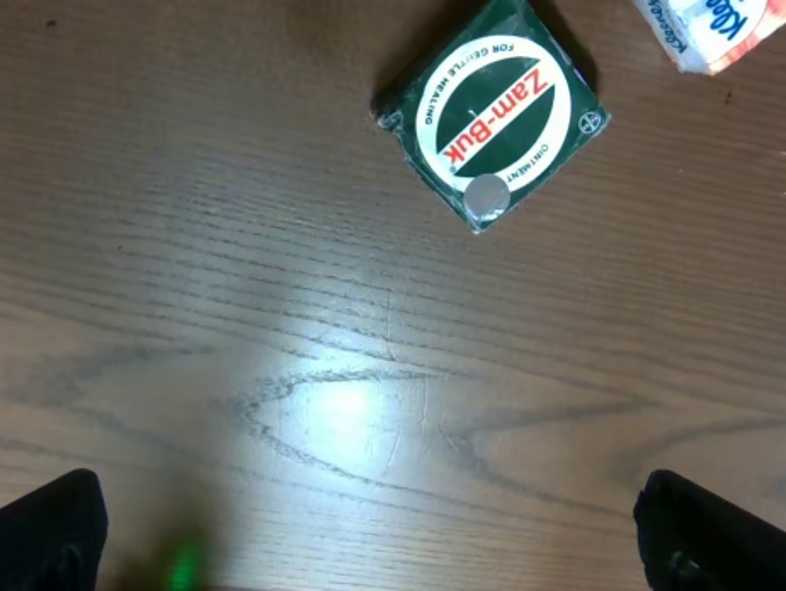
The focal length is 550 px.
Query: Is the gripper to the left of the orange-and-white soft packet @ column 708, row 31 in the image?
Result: Yes.
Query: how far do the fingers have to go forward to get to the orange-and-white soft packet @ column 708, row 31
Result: 13.7 cm from the fingertips.
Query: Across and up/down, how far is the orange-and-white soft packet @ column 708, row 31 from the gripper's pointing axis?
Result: Move 11.6 cm right and 7.5 cm up.
